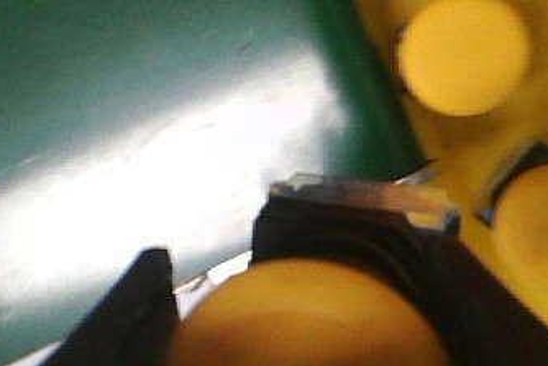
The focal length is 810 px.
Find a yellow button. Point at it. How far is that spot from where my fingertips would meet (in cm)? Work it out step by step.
Where the fingertips would meet: at (313, 308), depth: about 11.7 cm
Yellow button: at (463, 54), depth: about 24.3 cm
Forward = object depth - fingertip depth = 24.3 - 11.7 = 12.6 cm
Right of the fingertips: about 4.8 cm
Down from the fingertips: about -4.1 cm
Straight-line distance = sqrt(forward^2 + right^2 + down^2) = sqrt(12.6^2 + 4.8^2 + (-4.1)^2) = 14.1 cm
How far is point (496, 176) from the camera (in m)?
0.30
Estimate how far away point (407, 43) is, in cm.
24.6
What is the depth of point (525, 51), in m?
0.24
